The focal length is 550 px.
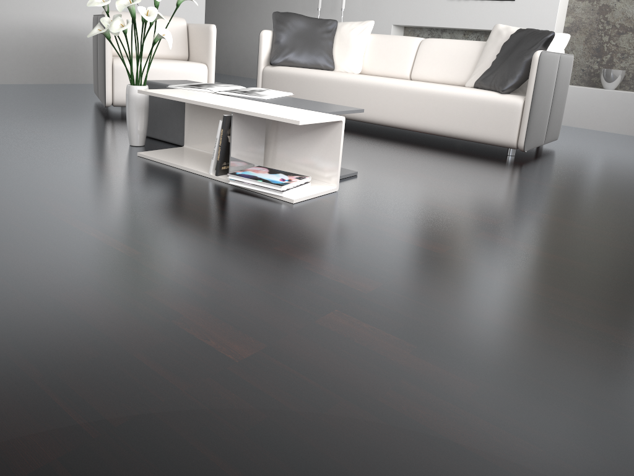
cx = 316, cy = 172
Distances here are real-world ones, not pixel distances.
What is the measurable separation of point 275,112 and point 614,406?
151 centimetres

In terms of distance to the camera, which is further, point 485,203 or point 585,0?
point 585,0

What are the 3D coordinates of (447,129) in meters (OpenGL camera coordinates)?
(0.86, 0.28, -3.59)

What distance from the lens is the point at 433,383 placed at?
1.01 meters

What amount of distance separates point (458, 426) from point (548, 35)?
9.54ft

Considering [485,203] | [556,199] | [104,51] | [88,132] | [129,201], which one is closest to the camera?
[129,201]

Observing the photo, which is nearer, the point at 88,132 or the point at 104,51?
the point at 88,132

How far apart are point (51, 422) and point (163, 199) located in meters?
1.18

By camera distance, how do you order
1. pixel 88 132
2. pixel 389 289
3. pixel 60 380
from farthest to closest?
1. pixel 88 132
2. pixel 389 289
3. pixel 60 380

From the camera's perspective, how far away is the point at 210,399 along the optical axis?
0.92 metres

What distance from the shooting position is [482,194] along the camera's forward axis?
2.43 meters

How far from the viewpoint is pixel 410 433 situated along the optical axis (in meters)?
0.88

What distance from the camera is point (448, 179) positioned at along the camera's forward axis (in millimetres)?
2667

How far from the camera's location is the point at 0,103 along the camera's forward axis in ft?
12.5

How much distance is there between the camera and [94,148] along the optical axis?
2.68 meters

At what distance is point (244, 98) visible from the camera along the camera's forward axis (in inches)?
101

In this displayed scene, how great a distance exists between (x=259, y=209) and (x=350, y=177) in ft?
2.29

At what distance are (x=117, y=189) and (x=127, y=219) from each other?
1.16ft

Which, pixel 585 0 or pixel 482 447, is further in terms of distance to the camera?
pixel 585 0

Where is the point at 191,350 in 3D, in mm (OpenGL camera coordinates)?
(-243, -344, -1055)

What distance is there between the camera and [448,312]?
130 cm

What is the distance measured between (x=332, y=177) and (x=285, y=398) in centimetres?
140

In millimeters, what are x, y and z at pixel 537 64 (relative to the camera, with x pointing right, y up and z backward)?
(1294, 635, -3196)
